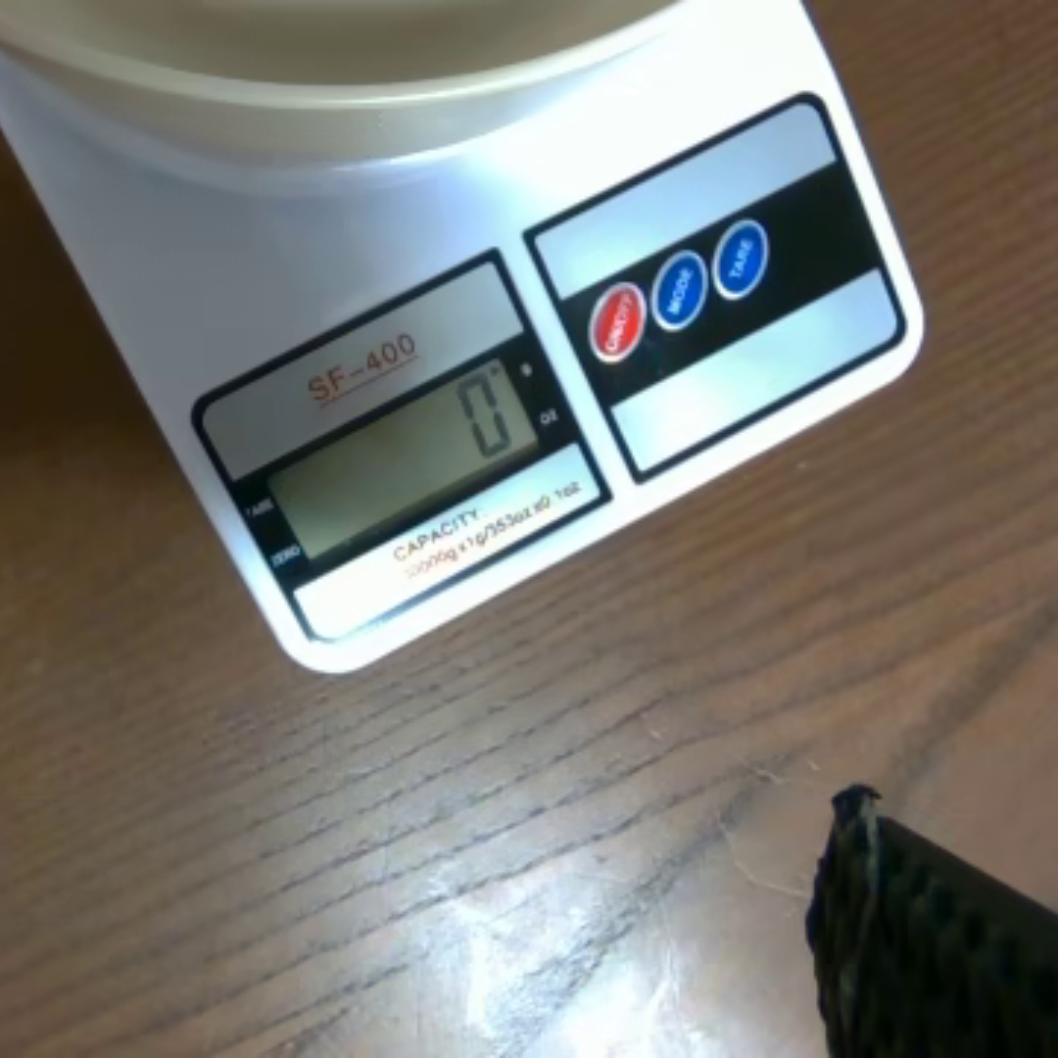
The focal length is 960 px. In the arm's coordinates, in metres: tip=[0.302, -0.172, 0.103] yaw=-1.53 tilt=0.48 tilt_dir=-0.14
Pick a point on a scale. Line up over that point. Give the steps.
Scale: at (465, 342)
Where the gripper would land: (342, 693)
Error right in the picture ~ 0.023 m
Error up in the picture ~ 0.072 m
Picture right, in the arm's axes = (cos(yaw), sin(yaw)) = (cos(-1.53), sin(-1.53)) = (0.041, -0.999)
Picture up, in the arm's axes = (-sin(yaw), cos(yaw)) = (0.999, 0.041)
Move = error right * picture right + error up * picture up = 0.023 * (0.041, -0.999) + 0.072 * (0.999, 0.041) = (0.073, -0.020) m
New position = tip + move = (0.302, -0.172) + (0.073, -0.020) = (0.375, -0.192) m
Length of the move = sqrt(0.073**2 + (-0.020)**2) = 0.076 m
Lined up before the move (within 0.02 m)? 0.076 >= 0.02, so no
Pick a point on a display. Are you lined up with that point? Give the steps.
Display: at (459, 430)
Where the gripper would land: (342, 693)
Error right in the picture ~ 0.022 m
Error up in the picture ~ 0.055 m
Picture right, in the arm's axes = (cos(yaw), sin(yaw)) = (cos(-1.53), sin(-1.53)) = (0.041, -0.999)
Picture up, in the arm's axes = (-sin(yaw), cos(yaw)) = (0.999, 0.041)
Move = error right * picture right + error up * picture up = 0.022 * (0.041, -0.999) + 0.055 * (0.999, 0.041) = (0.056, -0.020) m
New position = tip + move = (0.302, -0.172) + (0.056, -0.020) = (0.358, -0.192) m
Length of the move = sqrt(0.056**2 + (-0.020)**2) = 0.059 m
Lined up (within 0.02 m)? 0.059 >= 0.02, so no
